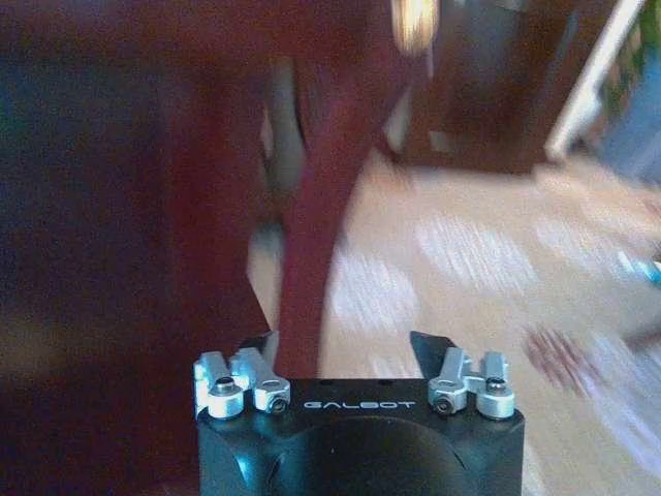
Query: Depth reading at point 575,344?
1: 5427 mm 2: 2501 mm 3: 1152 mm 4: 11780 mm
Result: 3
Query: How far away from the viewer does point 584,408 sit?
1: 244 mm 2: 483 mm 3: 123 mm 4: 957 mm
Result: 4
Query: How far off is point 369,364 from point 575,344?
1: 337 mm 2: 647 mm
Result: 2
Query: distance from camera to point 465,291?
1: 2479 mm 2: 1266 mm
Result: 2
